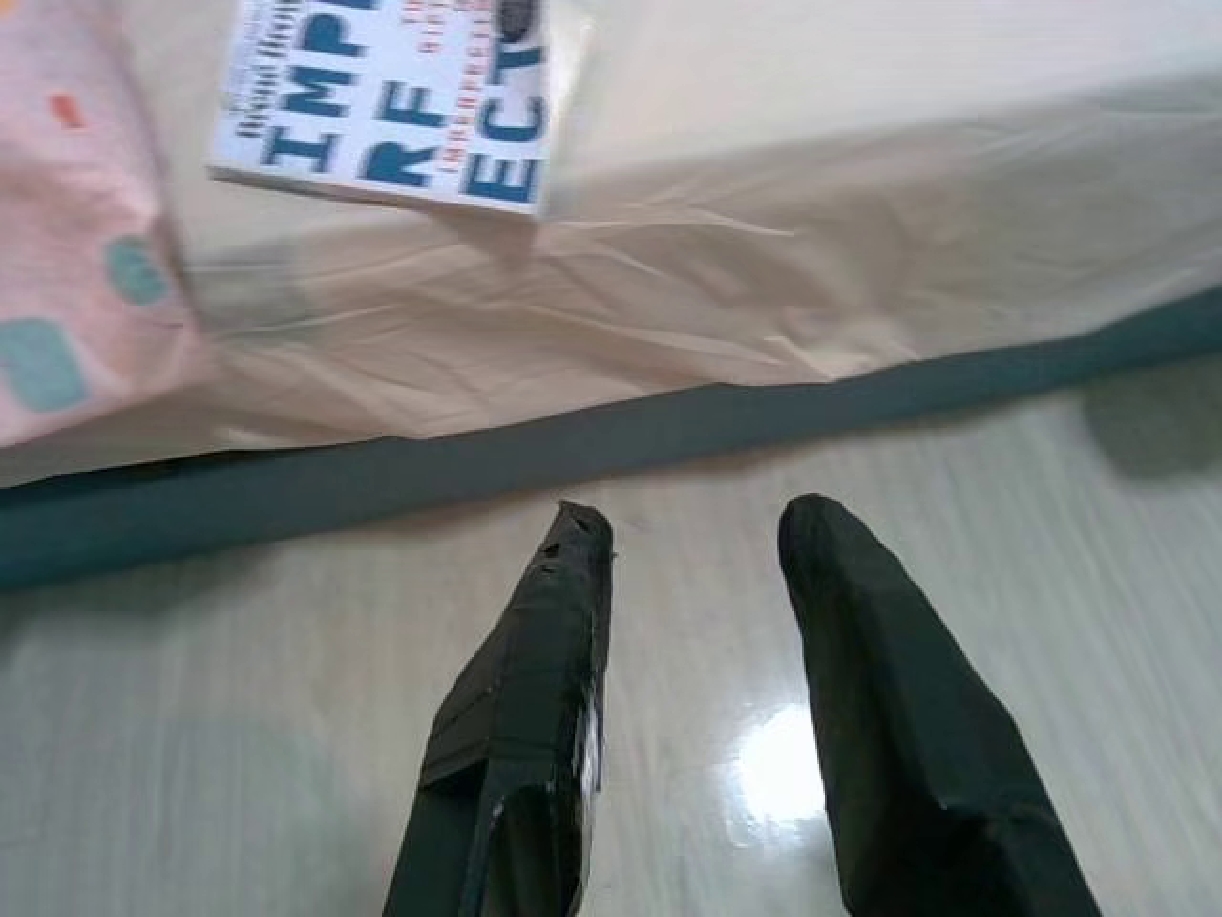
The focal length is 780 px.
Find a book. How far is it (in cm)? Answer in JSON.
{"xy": [392, 98], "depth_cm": 45.5}
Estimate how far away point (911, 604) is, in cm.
7.7
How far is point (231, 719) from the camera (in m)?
0.745
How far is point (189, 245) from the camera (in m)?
0.451
